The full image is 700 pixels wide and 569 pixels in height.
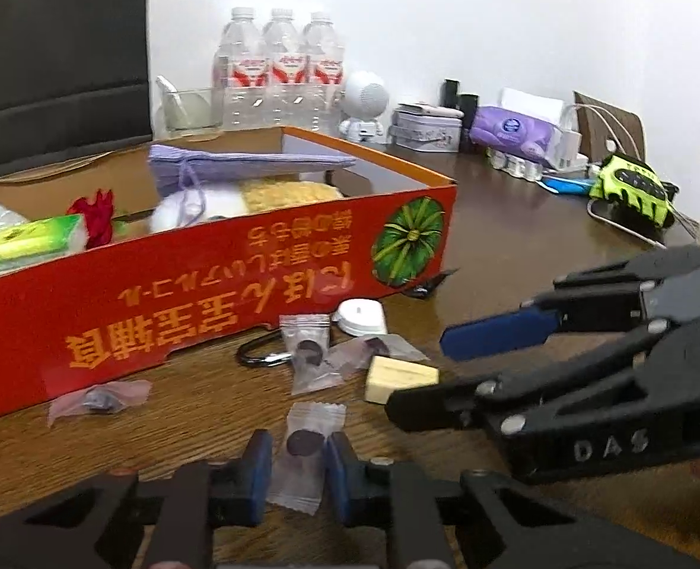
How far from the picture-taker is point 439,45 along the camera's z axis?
2.492 feet

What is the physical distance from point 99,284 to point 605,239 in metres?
0.509

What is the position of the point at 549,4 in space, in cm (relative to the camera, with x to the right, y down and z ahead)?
(50.7, -70.2, 86.0)

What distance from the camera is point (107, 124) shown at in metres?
0.421

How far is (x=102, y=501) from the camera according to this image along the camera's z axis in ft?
0.230

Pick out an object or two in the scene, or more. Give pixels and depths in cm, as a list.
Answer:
- black carabiner (264, 353): 21.9 cm
- white cap (360, 317): 24.3 cm
- black clip (428, 284): 29.3 cm
- red cardboard box (184, 317): 19.9 cm

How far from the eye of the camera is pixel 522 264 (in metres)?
0.360

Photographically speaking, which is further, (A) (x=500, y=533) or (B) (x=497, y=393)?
(B) (x=497, y=393)

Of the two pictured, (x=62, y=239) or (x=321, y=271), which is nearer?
(x=62, y=239)

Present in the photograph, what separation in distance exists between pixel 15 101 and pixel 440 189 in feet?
1.446

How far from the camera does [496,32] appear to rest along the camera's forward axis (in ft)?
2.675

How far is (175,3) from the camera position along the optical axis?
492 mm

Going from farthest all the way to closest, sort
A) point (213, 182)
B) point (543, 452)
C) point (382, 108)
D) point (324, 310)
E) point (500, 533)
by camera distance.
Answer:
point (382, 108) → point (213, 182) → point (324, 310) → point (543, 452) → point (500, 533)

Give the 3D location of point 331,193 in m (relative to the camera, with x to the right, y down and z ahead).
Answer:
(-0.012, -0.062, 0.300)

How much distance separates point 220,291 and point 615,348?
0.169m

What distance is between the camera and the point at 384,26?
683 mm

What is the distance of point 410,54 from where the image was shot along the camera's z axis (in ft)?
2.424

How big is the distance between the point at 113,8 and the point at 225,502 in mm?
504
